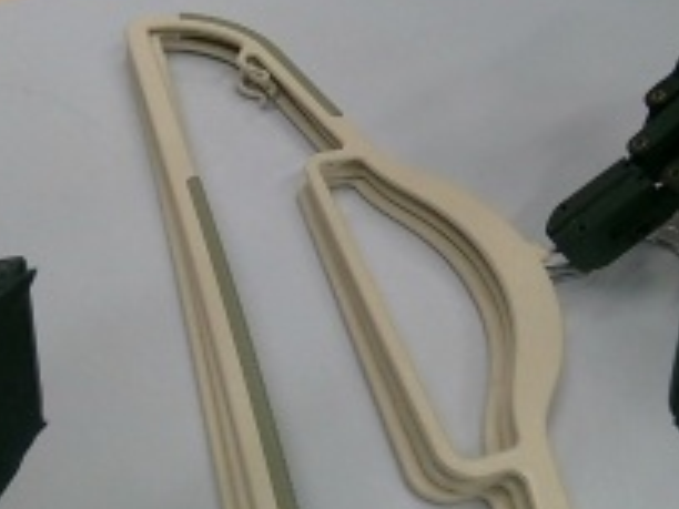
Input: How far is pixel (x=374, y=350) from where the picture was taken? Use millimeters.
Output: Depth: 259 millimeters.
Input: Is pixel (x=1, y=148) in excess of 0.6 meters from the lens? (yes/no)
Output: No
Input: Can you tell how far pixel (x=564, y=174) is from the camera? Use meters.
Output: Roughly 0.344 meters.
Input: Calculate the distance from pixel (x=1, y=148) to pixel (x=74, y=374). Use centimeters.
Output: It's about 13.5 centimeters.
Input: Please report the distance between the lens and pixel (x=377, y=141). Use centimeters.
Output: About 34.8 centimeters.
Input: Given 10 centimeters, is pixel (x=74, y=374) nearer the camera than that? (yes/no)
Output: No
